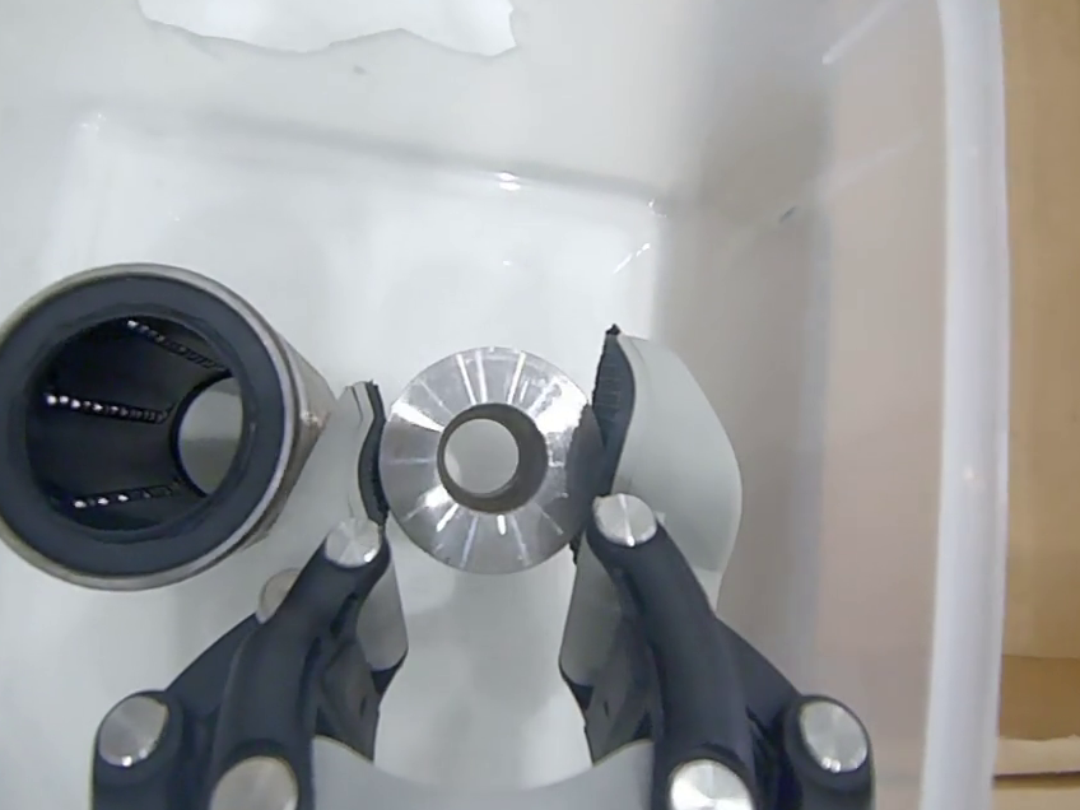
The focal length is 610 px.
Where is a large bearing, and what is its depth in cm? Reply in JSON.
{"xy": [130, 428], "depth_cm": 12.9}
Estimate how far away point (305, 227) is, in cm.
17.3
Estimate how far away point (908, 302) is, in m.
0.10
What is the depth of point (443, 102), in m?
0.15
